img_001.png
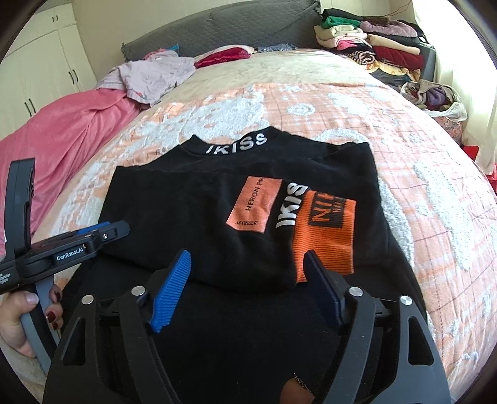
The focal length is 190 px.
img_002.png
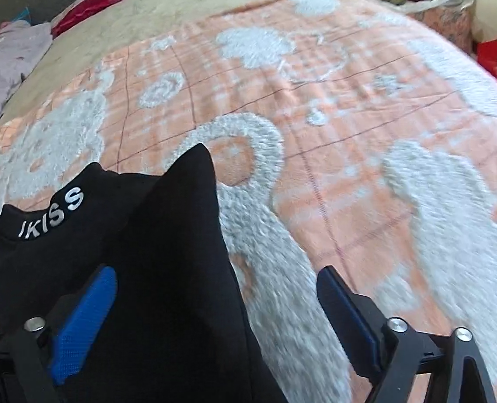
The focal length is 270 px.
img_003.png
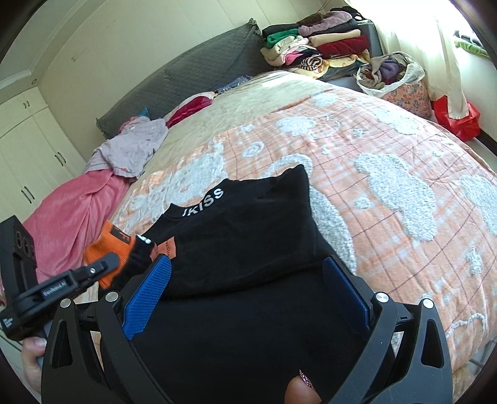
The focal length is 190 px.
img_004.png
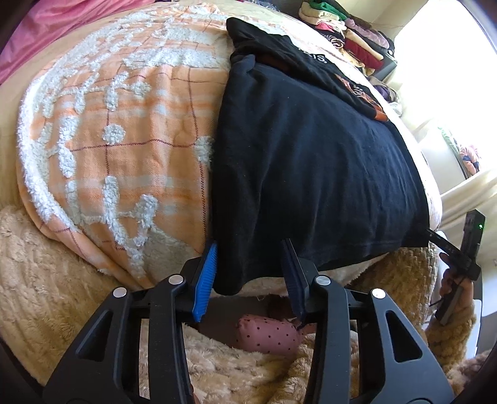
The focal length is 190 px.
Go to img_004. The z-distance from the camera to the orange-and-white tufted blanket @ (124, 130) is 11.3 centimeters.
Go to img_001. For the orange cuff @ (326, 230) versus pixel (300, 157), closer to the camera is the orange cuff @ (326, 230).
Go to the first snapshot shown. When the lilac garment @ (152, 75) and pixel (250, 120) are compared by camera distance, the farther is the lilac garment @ (152, 75).
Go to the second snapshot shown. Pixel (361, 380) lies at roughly 10.4 centimeters from the camera.
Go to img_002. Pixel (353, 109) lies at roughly 20.8 centimeters from the camera.
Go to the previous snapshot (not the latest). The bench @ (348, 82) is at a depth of 113.4 centimeters.
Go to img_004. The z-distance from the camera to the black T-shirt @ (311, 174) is 15.6 centimeters.
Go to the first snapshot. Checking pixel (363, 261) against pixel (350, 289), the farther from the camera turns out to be pixel (363, 261).
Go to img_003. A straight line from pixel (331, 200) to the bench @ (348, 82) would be 148.1 centimeters long.
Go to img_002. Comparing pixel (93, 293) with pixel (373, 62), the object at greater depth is pixel (373, 62).
